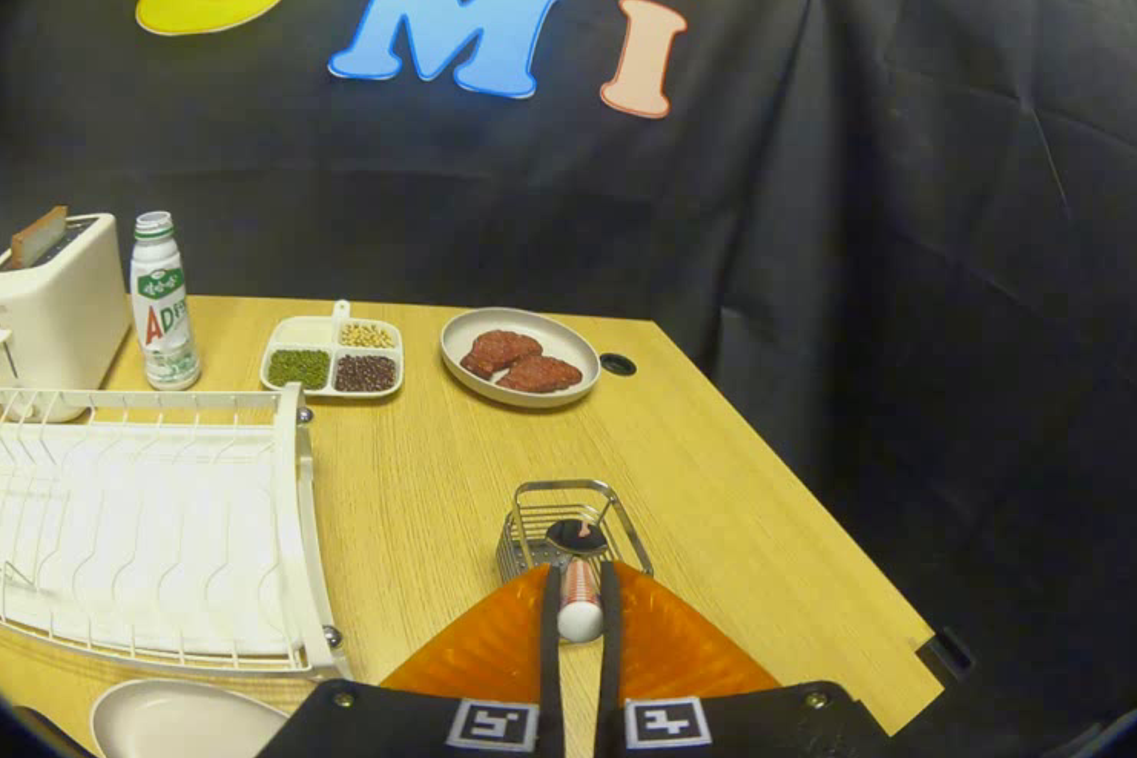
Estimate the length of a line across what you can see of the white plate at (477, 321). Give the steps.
Real span ≈ 19.5 cm
Opposite edges: (440, 335), (595, 380)
Span in pixels = √((595 - 440)² + (380 - 335)²) = 161 px
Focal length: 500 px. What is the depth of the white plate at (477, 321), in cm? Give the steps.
Depth = focal length × real span / span in pixels = 500 × 19.5 / 161 = 60.6 cm
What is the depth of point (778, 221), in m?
1.01
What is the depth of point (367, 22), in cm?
50.7
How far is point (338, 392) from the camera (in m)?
0.45
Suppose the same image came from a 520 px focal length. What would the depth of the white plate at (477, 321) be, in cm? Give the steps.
Depth = focal length × real span / span in pixels = 520 × 19.5 / 161 = 63.0 cm
